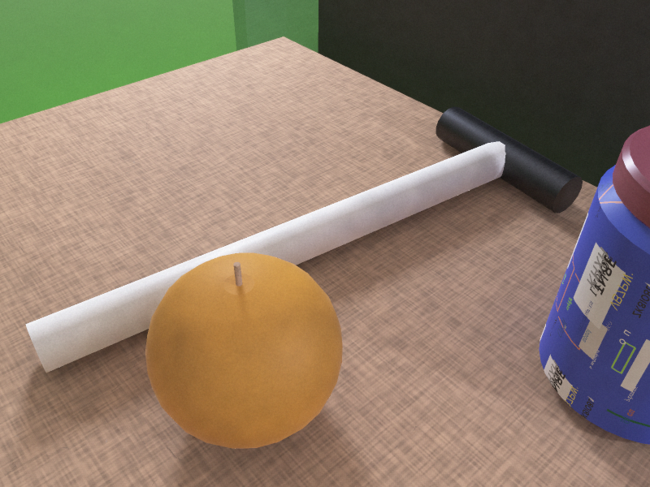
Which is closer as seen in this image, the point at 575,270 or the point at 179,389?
the point at 179,389

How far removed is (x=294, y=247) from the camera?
0.33m

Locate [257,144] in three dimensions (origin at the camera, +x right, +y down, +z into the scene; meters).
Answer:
(-0.051, -0.074, 0.445)

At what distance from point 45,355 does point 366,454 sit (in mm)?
151

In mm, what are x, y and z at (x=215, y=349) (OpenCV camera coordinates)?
(-39, 38, 211)

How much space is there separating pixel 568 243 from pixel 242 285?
0.23 meters

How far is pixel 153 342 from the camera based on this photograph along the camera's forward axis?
0.23 meters

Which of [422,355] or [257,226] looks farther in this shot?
[257,226]

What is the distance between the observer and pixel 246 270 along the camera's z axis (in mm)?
232

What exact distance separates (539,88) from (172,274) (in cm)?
33.5

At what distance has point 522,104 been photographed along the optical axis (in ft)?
1.62

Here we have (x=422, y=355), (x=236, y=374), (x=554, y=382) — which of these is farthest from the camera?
(x=422, y=355)

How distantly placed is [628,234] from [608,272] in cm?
1.9

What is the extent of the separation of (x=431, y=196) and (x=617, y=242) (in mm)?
161

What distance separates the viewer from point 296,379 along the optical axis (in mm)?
217

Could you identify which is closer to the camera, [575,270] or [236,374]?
[236,374]

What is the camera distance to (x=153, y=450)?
0.834ft

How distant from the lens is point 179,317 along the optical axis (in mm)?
221

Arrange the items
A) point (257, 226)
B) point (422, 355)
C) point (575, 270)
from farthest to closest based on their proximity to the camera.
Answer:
point (257, 226) > point (422, 355) > point (575, 270)

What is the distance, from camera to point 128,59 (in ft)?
6.88

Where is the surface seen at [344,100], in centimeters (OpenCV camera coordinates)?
(1.7, -12.1, 50.2)

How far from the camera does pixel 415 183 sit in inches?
14.42

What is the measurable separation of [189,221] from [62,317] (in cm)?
11.4
